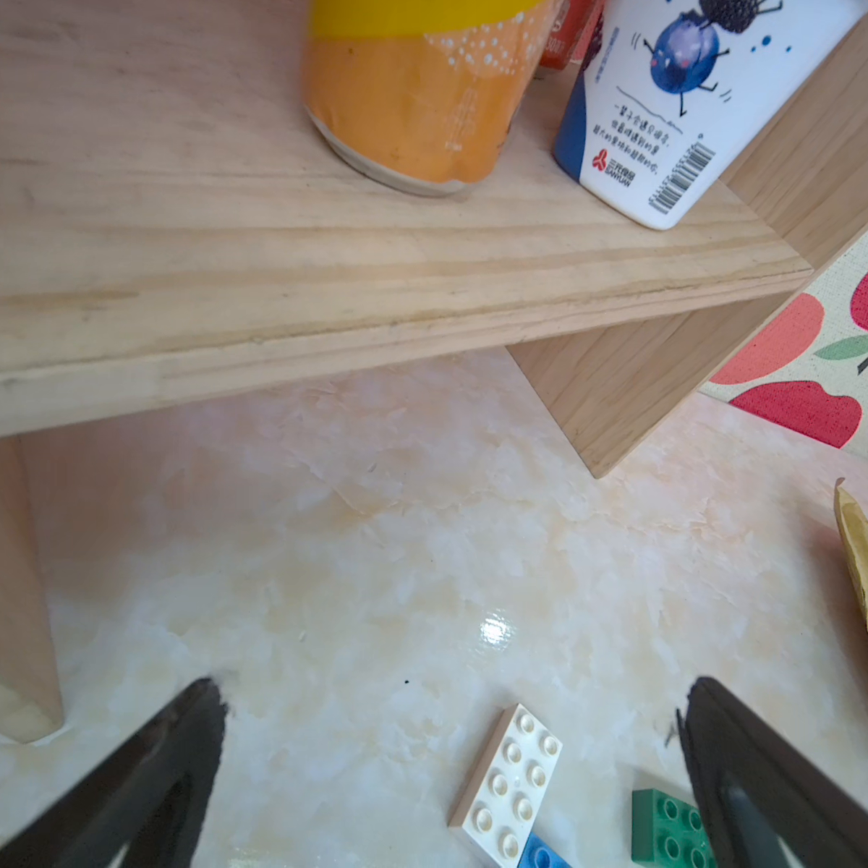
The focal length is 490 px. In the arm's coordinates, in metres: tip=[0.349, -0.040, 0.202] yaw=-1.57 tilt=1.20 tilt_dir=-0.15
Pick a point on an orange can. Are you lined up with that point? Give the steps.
Orange can: at (416, 70)
Spot straight below the gripper: (311, 796)
Error right in the image ≈ -0.034 m (as if seen from straight overhead; perspective puts the point's pixel right of the landing spot)
Error up in the image ≈ 0.117 m
Image right, in the arm's axes = (cos(yaw), sin(yaw)) = (cos(-1.57), sin(-1.57)) = (0.001, -1.000)
Image up, in the arm's axes = (-sin(yaw), cos(yaw)) = (1.000, 0.001)
Move = error right * image right + error up * image up = -0.034 * (0.001, -1.000) + 0.117 * (1.000, 0.001) = (0.117, 0.034) m
Goal = tip + move = (0.349, -0.040) + (0.117, 0.034) = (0.466, -0.006) m
Distance to move = sqrt(0.117^2 + 0.034^2) = 0.122 m
Lined up (within 0.02 m)? 0.122 >= 0.02, so no
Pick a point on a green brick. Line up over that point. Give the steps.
Green brick: at (666, 833)
Spot straight below the gripper: (311, 796)
Error right in the image ≈ 0.189 m
Error up in the image ≈ -0.012 m
Image right, in the arm's axes = (cos(yaw), sin(yaw)) = (cos(-1.57), sin(-1.57)) = (0.001, -1.000)
Image up, in the arm's axes = (-sin(yaw), cos(yaw)) = (1.000, 0.001)
Move = error right * image right + error up * image up = 0.189 * (0.001, -1.000) + (-0.012) * (1.000, 0.001) = (-0.012, -0.189) m
Goal = tip + move = (0.349, -0.040) + (-0.012, -0.189) = (0.337, -0.229) m
Distance to move = sqrt((-0.012)^2 + (-0.189)^2) = 0.189 m
Lined up before the move (within 0.02 m)? 0.189 >= 0.02, so no
